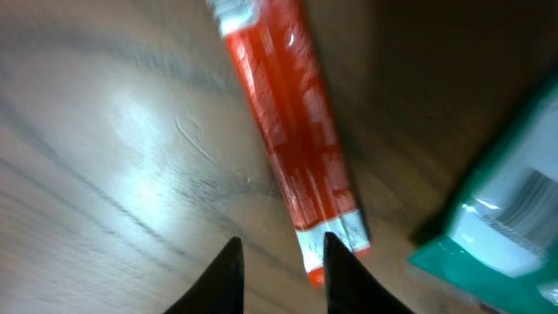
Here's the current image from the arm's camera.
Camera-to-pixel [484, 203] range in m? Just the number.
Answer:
0.123
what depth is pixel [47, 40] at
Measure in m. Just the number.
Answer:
0.100
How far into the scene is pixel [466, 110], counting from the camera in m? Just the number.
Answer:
0.120
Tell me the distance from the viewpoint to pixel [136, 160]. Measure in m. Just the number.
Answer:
0.117
